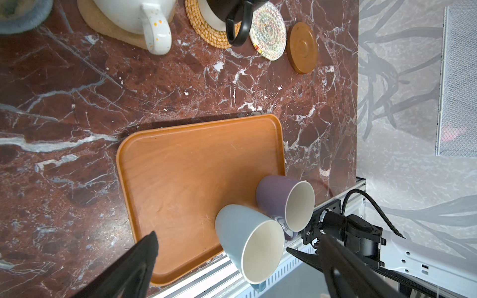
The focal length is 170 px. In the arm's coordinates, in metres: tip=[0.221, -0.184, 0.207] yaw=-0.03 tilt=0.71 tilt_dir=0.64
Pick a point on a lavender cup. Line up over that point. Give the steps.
Lavender cup: at (273, 190)
Going straight down, the gripper lands at: (163, 178)
Gap right in the picture ≈ 0.182 m
Gap up in the picture ≈ -0.035 m
Picture right, in the arm's axes = (cos(yaw), sin(yaw)) = (cos(-0.03), sin(-0.03)) = (1.000, -0.030)
Picture up, in the arm's axes = (-sin(yaw), cos(yaw)) = (0.030, 1.000)
Move = gap right * picture right + gap up * picture up = 0.182 * (1.000, -0.030) + (-0.035) * (0.030, 1.000) = (0.181, -0.040) m
Goal = tip + move = (0.221, -0.184) + (0.181, -0.040) = (0.402, -0.224) m
Distance to move = sqrt(0.181^2 + (-0.040)^2) = 0.185 m
Already lined up (within 0.02 m)? 0.185 >= 0.02, so no
